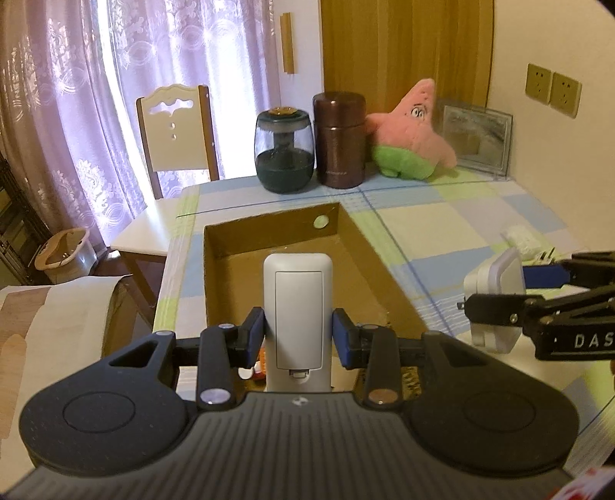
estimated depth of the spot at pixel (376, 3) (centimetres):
43.8
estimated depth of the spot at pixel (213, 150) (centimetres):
111.2
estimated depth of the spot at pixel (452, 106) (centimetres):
59.4
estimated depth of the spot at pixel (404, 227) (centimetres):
48.7
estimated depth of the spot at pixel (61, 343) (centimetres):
58.1
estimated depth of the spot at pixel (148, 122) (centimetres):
106.9
